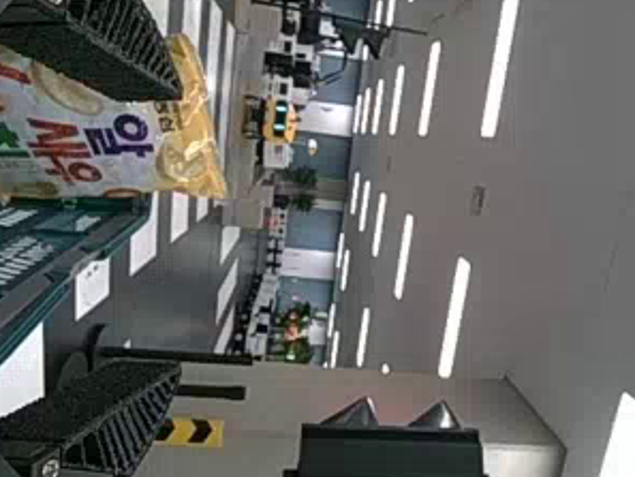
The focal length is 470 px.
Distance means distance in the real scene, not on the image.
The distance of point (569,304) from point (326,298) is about 1083 cm.
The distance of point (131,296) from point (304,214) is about 1014 cm.
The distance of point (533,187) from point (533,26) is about 128 cm.
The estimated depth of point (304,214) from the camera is 1330 cm.
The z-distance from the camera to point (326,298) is 1329 cm.
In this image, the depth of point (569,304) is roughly 261 cm.
